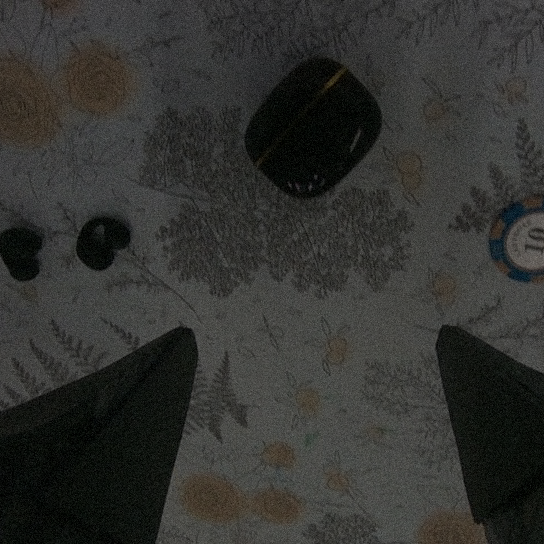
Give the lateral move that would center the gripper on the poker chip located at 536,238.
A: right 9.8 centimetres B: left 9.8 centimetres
A
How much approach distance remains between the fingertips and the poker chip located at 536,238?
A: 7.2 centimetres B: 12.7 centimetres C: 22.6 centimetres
A
